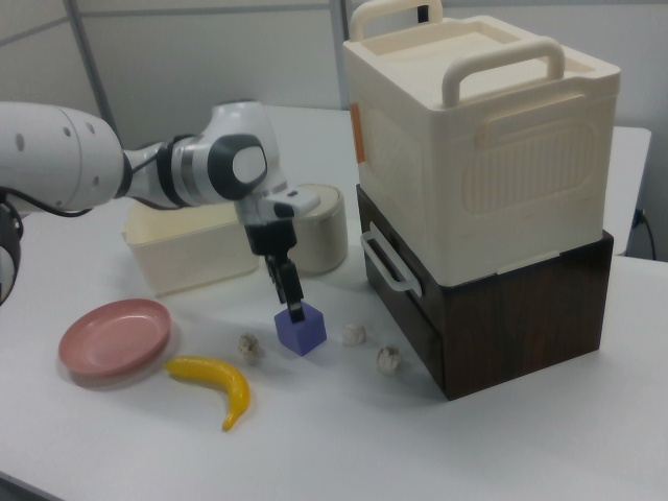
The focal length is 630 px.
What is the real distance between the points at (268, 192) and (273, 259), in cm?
10.8
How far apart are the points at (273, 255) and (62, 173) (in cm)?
39.8
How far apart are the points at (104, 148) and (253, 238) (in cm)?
34.3
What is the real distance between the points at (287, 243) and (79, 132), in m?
0.398
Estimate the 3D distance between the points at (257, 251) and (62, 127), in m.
0.400
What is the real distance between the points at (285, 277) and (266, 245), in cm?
5.8
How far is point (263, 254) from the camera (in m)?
0.961
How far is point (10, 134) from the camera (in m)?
0.567
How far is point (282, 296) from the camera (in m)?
1.065
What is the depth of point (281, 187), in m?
0.938
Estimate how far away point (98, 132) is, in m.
0.646
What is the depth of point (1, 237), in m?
0.525
